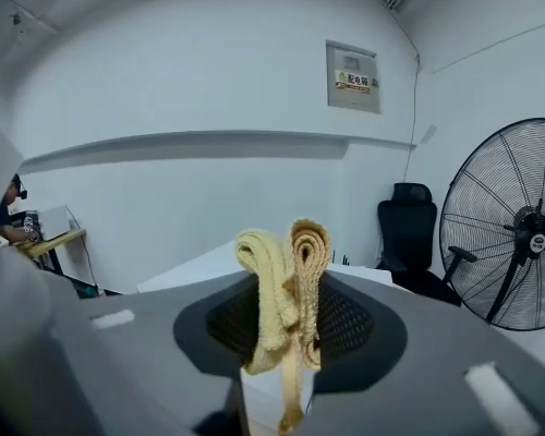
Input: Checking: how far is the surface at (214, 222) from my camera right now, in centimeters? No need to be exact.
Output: 123 centimeters.
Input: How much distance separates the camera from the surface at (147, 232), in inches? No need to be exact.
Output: 48 inches.
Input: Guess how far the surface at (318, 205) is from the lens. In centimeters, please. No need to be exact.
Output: 123 centimeters.
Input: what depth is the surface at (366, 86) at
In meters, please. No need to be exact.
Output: 0.88 meters.
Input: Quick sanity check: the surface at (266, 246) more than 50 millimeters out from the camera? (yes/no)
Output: Yes.
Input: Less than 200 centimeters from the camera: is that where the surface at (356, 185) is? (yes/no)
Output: Yes.
